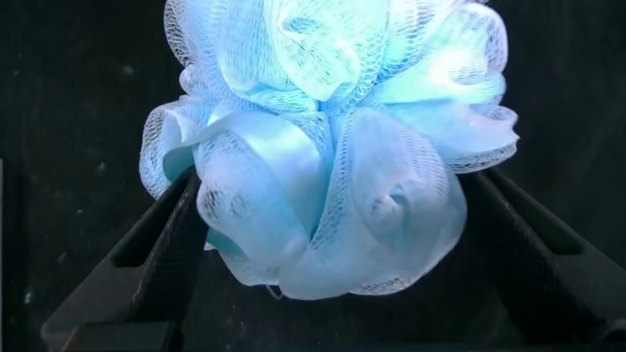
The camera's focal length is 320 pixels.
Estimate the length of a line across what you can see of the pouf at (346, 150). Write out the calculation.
Actual size ≈ 12.4 cm
Edges: (141, 150), (515, 150)
Size in the image = 515 - 141 = 374 px
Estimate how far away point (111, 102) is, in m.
0.156
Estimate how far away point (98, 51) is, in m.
0.157
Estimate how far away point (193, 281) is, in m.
0.093
